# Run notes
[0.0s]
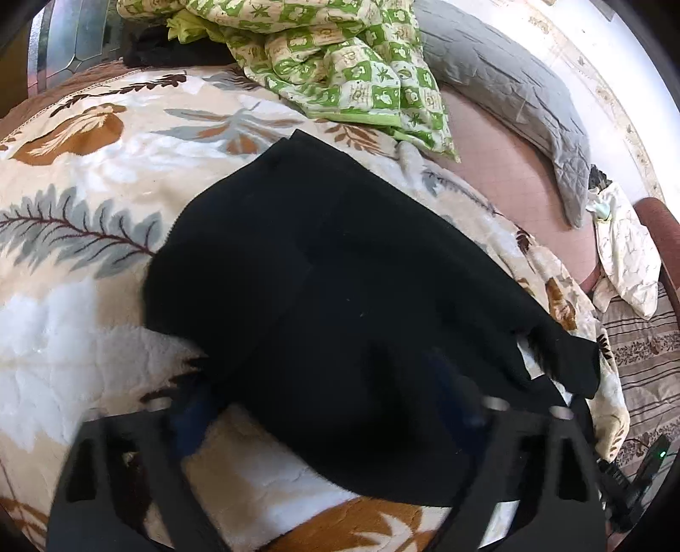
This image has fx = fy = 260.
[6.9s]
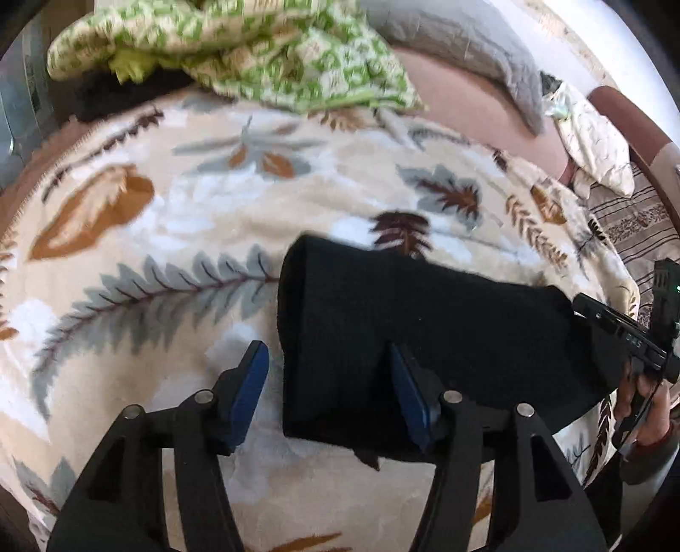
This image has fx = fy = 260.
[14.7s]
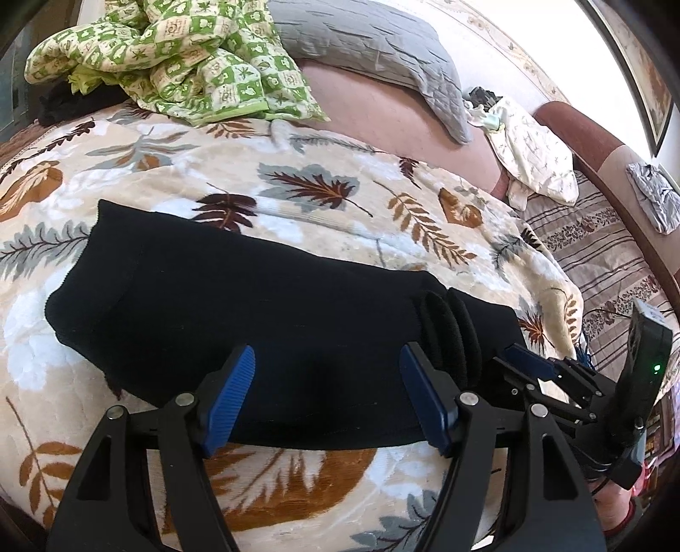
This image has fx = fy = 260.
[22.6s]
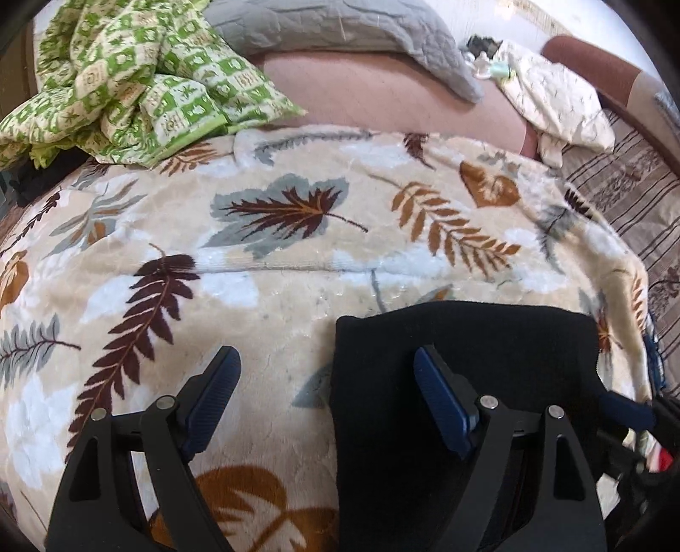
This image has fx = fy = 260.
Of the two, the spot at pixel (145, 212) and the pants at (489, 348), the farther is the spot at pixel (145, 212).
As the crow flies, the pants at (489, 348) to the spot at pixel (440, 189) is 9.8 inches.
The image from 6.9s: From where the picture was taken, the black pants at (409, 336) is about 5.2 inches away.
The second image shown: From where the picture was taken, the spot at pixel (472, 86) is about 15.7 inches away.
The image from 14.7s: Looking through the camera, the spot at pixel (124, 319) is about 4.4 inches away.
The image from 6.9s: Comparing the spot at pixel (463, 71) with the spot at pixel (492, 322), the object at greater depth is the spot at pixel (463, 71).
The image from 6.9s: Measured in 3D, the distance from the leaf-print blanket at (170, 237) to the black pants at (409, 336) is 6.9 inches.
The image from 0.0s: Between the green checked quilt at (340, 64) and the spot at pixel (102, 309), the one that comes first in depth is the spot at pixel (102, 309).
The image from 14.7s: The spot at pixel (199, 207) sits 8.9 inches from the camera.
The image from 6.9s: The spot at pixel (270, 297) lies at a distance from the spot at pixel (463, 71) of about 24.1 inches.
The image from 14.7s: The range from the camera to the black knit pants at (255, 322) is 5.9 inches.
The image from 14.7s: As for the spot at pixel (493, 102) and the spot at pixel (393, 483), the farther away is the spot at pixel (493, 102).
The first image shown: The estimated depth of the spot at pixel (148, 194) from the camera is 5.4 inches.
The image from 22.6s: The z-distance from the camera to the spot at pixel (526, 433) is 2.0 inches.
